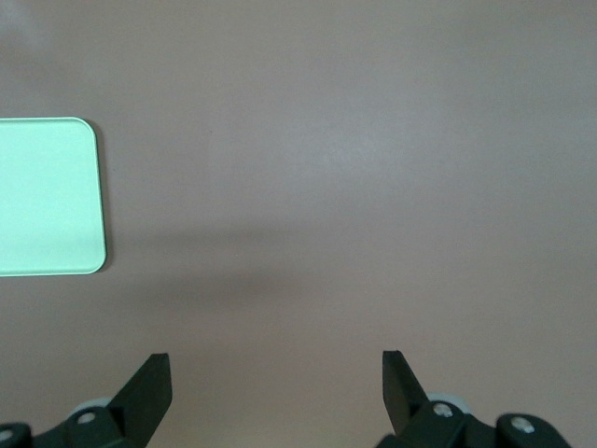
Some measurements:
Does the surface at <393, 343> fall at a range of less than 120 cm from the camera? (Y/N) Y
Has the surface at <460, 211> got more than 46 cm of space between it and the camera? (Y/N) Y
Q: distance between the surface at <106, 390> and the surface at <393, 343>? Straight-line distance, the surface at <106, 390> to the surface at <393, 343>: 53.6 cm.
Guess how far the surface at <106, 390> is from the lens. From the viewpoint of this photo, the surface at <106, 390> is 66.2 cm away.
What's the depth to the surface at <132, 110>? From where the picture was taken, the surface at <132, 110> is about 60.1 cm away.
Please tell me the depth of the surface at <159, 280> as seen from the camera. The surface at <159, 280> has a depth from the camera of 63.8 cm.
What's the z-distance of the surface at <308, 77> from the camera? The z-distance from the camera to the surface at <308, 77> is 60.1 cm.
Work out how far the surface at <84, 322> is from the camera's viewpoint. In camera coordinates, the surface at <84, 322> has a depth of 64.5 cm.
